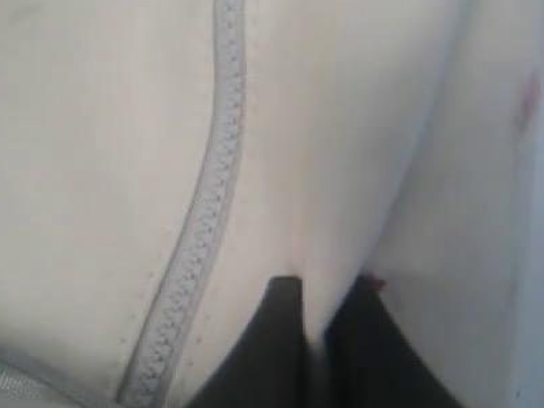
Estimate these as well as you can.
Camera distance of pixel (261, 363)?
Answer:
Its depth is about 88 mm.
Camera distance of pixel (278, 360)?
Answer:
Its depth is about 89 mm.
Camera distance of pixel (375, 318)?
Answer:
Its depth is about 99 mm.
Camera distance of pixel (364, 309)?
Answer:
Its depth is about 102 mm.
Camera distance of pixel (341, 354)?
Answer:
Its depth is about 95 mm.
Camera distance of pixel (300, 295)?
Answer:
Its depth is about 107 mm.
